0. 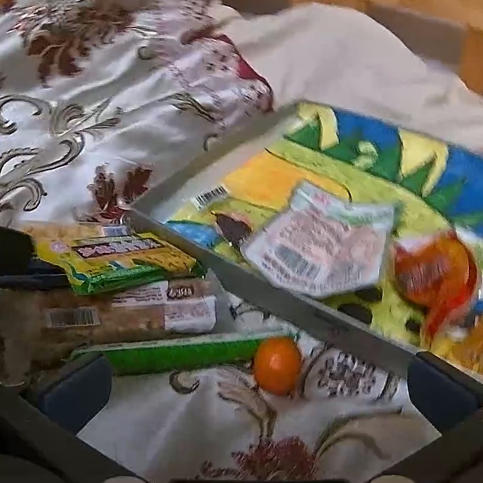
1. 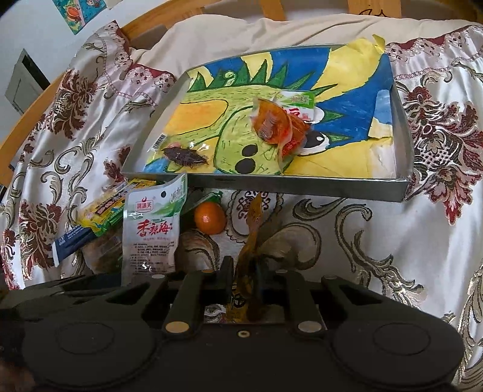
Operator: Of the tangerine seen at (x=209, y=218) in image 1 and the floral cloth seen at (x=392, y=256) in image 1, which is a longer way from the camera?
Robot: The tangerine.
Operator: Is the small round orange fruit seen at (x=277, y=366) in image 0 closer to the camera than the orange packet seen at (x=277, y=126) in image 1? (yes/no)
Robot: No.
